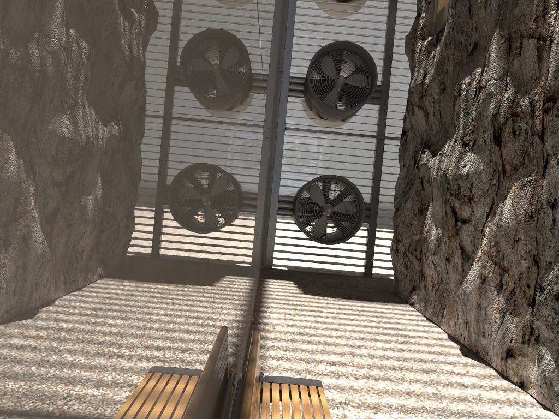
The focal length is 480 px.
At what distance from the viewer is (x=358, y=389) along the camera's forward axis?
4553 millimetres

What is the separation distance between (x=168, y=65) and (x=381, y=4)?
1319 cm

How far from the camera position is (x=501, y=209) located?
570cm

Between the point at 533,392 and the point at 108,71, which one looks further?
the point at 533,392

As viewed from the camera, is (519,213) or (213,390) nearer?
(213,390)

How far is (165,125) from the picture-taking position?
0.62m

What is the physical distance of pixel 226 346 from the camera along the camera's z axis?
2106 millimetres

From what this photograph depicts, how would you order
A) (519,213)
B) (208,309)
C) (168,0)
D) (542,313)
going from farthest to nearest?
(519,213) → (542,313) → (208,309) → (168,0)

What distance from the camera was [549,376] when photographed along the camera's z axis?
14.7 ft

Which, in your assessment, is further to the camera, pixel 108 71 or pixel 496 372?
pixel 496 372

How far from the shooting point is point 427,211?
8837mm

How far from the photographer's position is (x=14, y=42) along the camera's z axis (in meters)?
0.26

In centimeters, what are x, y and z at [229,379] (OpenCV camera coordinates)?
(-26, 89, 254)

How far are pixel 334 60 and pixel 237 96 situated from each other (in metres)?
11.2

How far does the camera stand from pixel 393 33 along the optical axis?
12.3 m

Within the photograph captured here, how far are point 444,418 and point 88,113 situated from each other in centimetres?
439

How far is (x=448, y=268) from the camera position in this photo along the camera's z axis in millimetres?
7294

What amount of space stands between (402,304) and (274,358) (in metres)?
4.54

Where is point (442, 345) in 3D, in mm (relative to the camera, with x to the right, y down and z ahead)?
(2167, 1798, 6417)

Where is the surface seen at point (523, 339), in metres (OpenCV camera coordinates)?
(2.54, 1.35, 5.03)

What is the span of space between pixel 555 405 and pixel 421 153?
5370mm

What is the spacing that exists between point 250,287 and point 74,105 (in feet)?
14.4

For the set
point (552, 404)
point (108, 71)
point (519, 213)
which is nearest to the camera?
point (108, 71)
